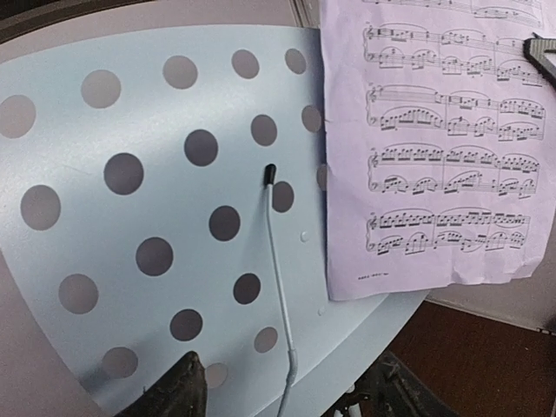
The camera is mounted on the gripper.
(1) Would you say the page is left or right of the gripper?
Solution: Right.
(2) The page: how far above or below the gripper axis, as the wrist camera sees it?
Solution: Up by 3.1 inches.
